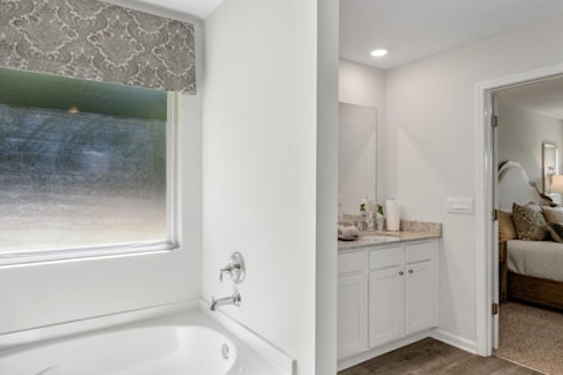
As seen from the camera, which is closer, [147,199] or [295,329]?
[295,329]

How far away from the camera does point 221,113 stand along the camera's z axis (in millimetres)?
2238

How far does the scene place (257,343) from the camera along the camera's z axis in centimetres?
188

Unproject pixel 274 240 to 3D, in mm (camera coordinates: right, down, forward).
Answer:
(-36, 247, 1781)

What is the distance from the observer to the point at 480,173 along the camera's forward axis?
2.89 m

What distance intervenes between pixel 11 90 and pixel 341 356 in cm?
259

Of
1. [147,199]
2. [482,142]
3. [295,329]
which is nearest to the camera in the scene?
[295,329]

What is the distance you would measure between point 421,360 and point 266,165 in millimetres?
2051

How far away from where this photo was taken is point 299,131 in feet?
5.24

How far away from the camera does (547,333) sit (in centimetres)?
339

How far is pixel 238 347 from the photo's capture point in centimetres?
190

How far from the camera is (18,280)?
192cm

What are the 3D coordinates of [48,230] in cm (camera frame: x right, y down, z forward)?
(-132, 24, 209)

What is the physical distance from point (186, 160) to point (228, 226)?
0.58m

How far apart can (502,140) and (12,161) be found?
5434 millimetres

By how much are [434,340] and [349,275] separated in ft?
4.00

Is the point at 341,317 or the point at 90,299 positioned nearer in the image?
the point at 90,299

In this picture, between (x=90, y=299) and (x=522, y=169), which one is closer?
(x=90, y=299)

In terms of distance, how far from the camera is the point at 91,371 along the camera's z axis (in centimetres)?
201

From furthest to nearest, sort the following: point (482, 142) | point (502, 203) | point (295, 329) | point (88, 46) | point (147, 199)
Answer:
point (502, 203) > point (482, 142) > point (147, 199) > point (88, 46) > point (295, 329)

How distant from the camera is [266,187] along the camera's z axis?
72.0 inches

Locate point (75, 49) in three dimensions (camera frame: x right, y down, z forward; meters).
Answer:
(-1.14, -0.76, 1.99)

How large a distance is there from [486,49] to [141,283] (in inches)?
117
